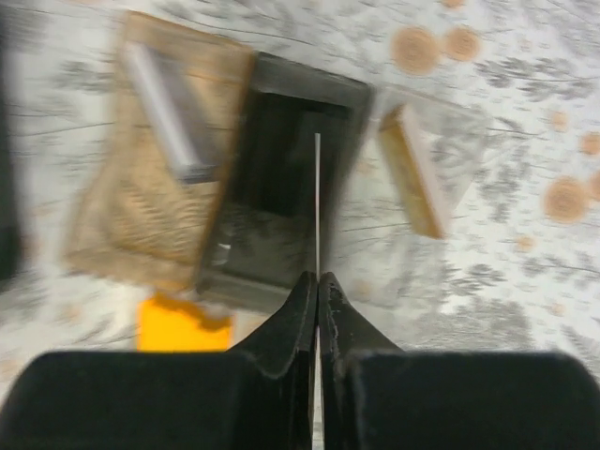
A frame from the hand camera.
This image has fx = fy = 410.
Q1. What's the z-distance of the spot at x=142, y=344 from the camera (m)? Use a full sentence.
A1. The spot at x=142, y=344 lies at roughly 0.29 m from the camera.

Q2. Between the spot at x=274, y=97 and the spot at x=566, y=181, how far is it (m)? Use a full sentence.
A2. The real-world distance between the spot at x=566, y=181 and the spot at x=274, y=97 is approximately 0.26 m.

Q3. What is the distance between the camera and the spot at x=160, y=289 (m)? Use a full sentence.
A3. The distance between the camera and the spot at x=160, y=289 comes out to 0.32 m.

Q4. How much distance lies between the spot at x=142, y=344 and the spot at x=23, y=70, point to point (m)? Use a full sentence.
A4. From the spot at x=142, y=344 to the spot at x=23, y=70 it is 0.22 m.

